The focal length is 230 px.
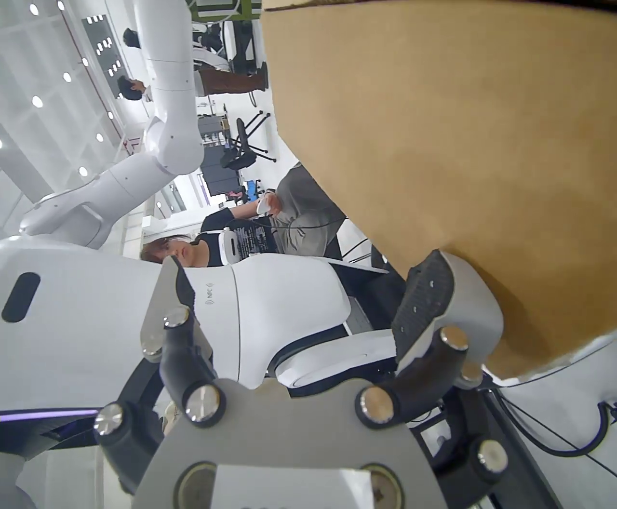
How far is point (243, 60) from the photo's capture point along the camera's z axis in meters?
2.587

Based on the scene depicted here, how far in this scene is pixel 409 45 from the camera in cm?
7.6

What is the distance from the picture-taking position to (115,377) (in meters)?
0.275

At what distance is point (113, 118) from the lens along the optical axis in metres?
5.052

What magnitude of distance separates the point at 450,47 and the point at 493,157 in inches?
1.42

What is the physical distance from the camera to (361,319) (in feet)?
2.066

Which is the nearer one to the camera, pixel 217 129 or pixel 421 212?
pixel 421 212

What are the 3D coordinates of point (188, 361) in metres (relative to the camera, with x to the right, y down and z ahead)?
(-0.034, 0.035, 0.069)

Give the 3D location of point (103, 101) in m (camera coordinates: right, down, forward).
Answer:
(-4.385, -3.285, 4.808)

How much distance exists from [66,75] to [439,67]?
678.9cm

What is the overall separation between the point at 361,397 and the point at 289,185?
2.722 feet

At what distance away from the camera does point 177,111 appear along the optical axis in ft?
1.426

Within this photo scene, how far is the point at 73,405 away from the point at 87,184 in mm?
429

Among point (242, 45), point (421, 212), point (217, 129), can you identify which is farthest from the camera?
point (217, 129)

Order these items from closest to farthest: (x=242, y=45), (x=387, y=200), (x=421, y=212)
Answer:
(x=421, y=212), (x=387, y=200), (x=242, y=45)

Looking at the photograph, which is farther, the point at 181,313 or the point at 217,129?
the point at 217,129

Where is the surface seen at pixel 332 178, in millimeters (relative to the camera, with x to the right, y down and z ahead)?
(25, -55, 181)

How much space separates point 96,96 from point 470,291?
23.950ft

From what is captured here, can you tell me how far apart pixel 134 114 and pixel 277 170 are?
4593 millimetres

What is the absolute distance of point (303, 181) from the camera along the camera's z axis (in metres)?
0.804

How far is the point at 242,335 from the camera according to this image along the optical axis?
0.333 metres

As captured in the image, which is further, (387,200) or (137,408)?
(387,200)

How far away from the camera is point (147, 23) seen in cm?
31.0
